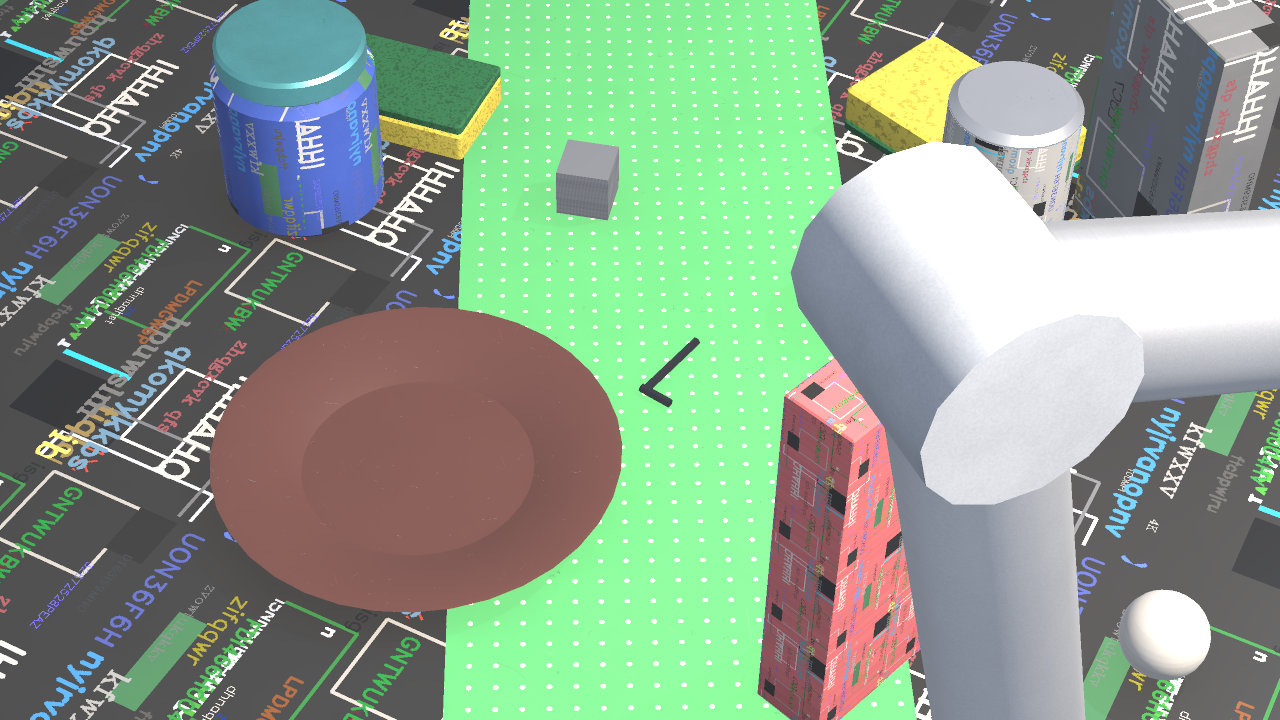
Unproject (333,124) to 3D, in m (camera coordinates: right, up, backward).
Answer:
(-0.156, 0.120, -1.154)

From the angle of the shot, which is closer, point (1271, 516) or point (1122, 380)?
point (1122, 380)

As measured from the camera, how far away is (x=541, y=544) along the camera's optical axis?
104.4 centimetres

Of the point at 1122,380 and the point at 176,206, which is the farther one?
the point at 176,206

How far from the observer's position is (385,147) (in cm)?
126.0

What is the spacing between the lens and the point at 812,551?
90.8 cm

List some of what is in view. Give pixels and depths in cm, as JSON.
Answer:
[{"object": "ball", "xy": [1164, 635], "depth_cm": 98.6}, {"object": "block", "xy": [587, 179], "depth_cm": 120.2}]

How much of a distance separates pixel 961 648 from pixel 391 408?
0.500 m

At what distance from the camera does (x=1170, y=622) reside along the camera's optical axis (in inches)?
38.85

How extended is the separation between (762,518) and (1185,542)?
7.84 inches

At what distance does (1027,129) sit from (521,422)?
0.282 meters

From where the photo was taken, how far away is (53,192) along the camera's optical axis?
122.9 centimetres

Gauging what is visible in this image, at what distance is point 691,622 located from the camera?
1.030m

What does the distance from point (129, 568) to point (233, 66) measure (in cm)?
26.3

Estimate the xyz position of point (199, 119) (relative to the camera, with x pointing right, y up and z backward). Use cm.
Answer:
(-24.7, 13.5, -127.4)

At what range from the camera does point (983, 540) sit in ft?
2.037

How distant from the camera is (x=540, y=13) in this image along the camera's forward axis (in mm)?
1347

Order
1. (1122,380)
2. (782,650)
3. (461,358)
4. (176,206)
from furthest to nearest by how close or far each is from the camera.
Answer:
(176,206), (461,358), (782,650), (1122,380)
